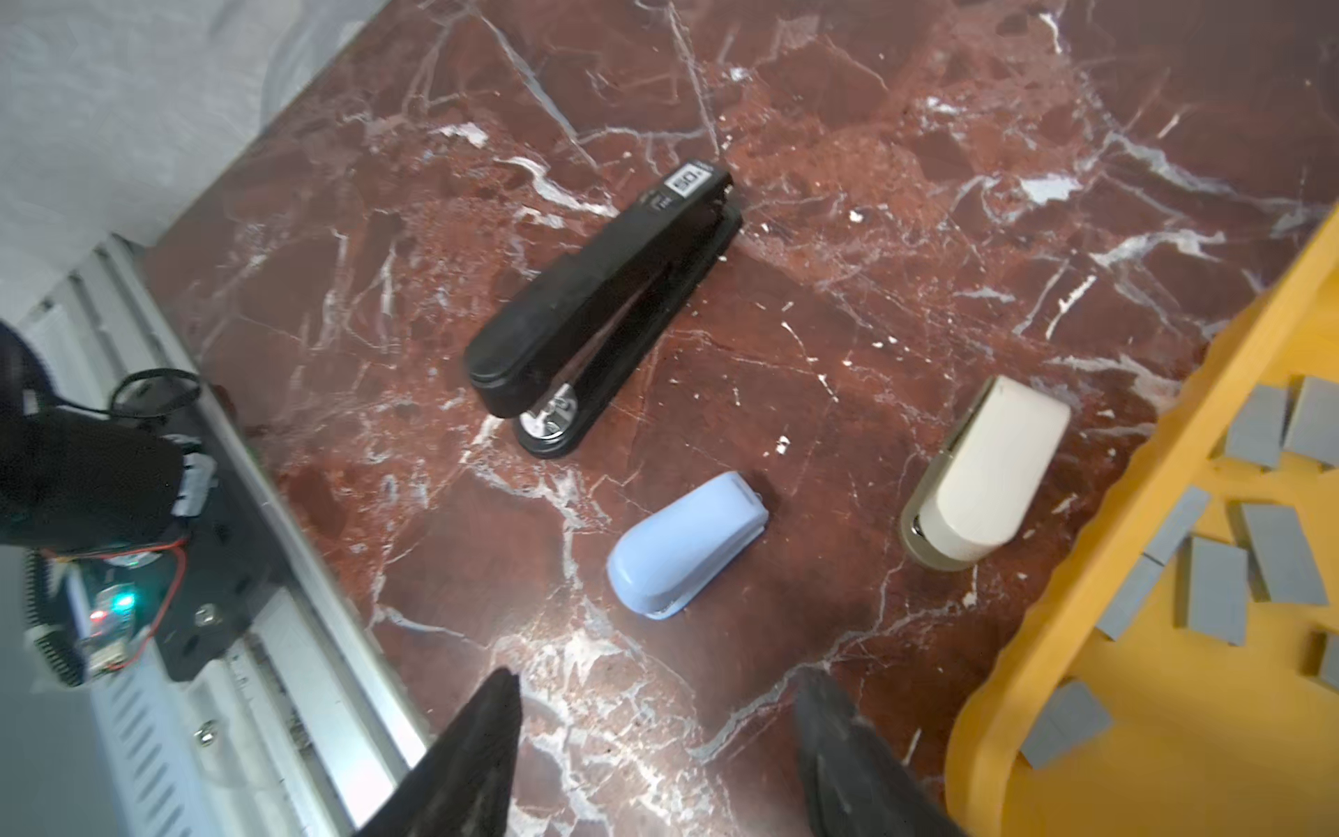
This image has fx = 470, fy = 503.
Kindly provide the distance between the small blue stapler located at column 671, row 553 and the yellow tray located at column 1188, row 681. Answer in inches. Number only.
6.3
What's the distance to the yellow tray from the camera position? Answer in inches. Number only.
5.6
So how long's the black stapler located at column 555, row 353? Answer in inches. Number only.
5.5
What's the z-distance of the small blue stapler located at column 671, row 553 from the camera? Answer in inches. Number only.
6.3
